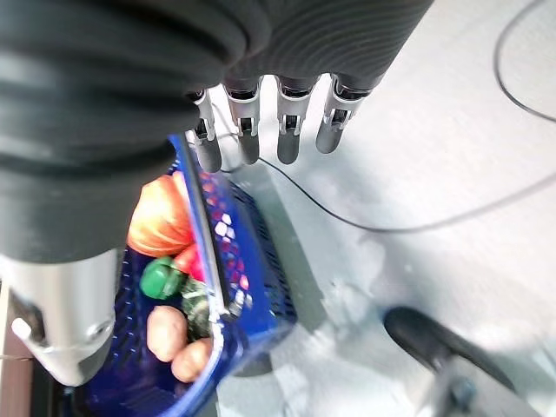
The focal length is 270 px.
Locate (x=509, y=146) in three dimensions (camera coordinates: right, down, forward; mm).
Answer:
(457, -147, 521)

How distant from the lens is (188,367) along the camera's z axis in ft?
1.489

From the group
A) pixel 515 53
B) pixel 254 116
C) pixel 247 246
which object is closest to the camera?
pixel 254 116

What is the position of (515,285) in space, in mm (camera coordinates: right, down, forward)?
(419, 102, 466)

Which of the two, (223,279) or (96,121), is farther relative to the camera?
(223,279)

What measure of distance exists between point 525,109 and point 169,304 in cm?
78.7

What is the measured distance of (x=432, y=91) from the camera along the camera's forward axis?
2.028 ft

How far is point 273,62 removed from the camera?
8.9 cm

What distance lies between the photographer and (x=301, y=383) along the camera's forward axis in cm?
58.5

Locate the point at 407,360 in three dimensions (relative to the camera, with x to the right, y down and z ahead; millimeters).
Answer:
(257, 249, 511)

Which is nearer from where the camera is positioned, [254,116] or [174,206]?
[254,116]

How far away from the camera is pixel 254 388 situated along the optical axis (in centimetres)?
63.0

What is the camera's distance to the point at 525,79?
1.765 ft

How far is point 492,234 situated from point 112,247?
0.619 meters

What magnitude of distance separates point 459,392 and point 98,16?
0.255 meters

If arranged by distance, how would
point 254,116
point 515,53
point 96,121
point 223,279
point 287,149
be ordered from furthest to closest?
point 515,53 > point 223,279 > point 287,149 > point 254,116 > point 96,121

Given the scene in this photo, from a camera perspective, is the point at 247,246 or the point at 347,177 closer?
the point at 247,246

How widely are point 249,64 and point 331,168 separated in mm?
619

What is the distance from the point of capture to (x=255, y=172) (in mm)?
800

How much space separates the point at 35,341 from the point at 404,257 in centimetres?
58.9

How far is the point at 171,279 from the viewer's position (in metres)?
0.528

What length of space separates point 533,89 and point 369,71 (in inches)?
26.56

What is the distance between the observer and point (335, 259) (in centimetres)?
61.6
